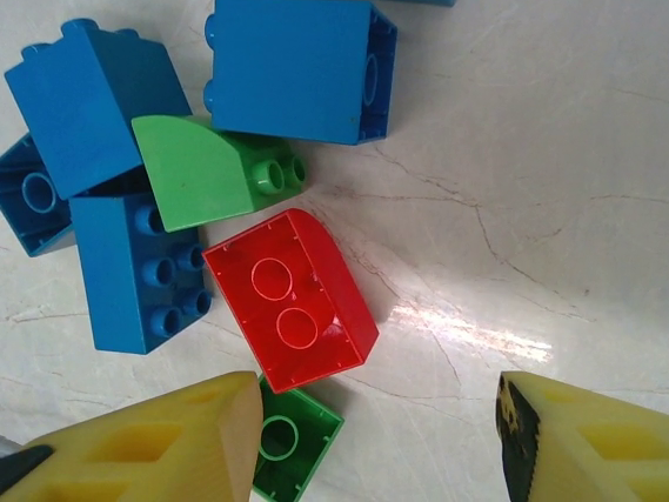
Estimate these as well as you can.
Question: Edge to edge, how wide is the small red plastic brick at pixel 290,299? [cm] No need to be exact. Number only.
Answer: 4

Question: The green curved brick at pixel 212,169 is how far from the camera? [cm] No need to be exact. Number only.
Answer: 12

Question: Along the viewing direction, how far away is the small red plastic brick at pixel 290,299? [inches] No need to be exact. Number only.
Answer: 5

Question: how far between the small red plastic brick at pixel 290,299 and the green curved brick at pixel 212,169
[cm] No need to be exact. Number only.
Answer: 4

